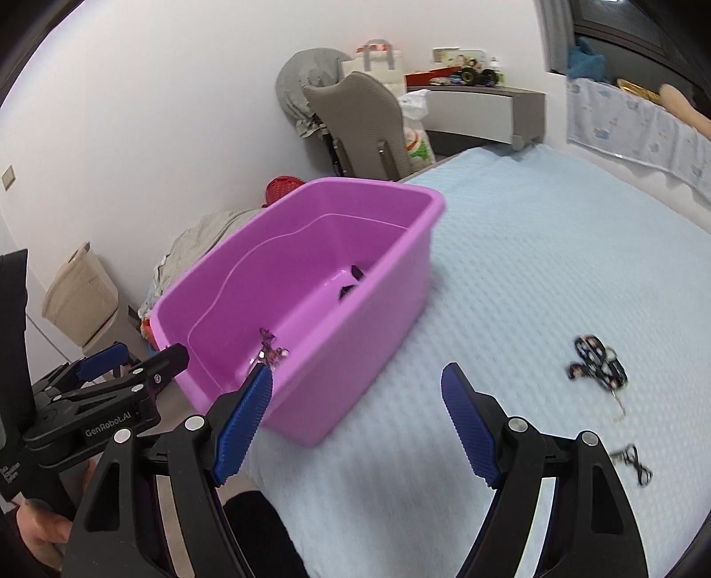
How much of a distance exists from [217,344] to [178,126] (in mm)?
1116

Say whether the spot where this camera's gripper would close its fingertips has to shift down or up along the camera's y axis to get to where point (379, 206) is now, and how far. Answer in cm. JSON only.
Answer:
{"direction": "up", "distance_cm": 18.0}

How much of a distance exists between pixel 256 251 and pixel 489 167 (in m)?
0.77

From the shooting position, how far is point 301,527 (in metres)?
0.24

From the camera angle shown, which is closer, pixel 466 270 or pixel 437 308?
pixel 437 308

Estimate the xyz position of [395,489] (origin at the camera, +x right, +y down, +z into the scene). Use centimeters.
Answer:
(4.4, 21.4, 26.0)

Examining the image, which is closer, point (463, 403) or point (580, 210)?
point (463, 403)

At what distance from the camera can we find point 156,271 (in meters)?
0.88

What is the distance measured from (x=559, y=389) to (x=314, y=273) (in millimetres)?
446

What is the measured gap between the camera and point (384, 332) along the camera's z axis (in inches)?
12.55

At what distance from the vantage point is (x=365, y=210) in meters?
0.41

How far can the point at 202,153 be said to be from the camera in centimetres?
96.5

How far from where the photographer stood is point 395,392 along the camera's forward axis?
34.6 centimetres

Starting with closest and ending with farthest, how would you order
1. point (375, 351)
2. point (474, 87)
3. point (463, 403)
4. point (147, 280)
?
point (463, 403), point (375, 351), point (474, 87), point (147, 280)

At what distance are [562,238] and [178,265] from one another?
48.99 inches

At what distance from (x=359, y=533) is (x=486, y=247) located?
20.56 inches

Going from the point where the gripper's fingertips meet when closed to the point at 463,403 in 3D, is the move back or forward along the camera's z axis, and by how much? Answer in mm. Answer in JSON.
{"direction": "back", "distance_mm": 40}

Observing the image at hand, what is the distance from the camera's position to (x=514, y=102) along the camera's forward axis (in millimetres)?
595

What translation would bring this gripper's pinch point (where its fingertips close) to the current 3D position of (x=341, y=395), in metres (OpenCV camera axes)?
(-0.019, 0.067, 0.165)

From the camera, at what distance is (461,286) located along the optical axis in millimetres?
444

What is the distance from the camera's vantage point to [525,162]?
0.75 metres

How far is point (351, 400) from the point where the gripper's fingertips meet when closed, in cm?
21.6

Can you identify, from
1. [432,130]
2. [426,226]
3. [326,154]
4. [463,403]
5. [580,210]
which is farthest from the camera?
[326,154]

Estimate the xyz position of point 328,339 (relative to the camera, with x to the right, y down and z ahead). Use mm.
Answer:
(-22, 26, 200)

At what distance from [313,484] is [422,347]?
242 millimetres

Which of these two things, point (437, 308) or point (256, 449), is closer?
point (256, 449)

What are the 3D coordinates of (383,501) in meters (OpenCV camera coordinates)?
(0.030, 0.227, 0.252)
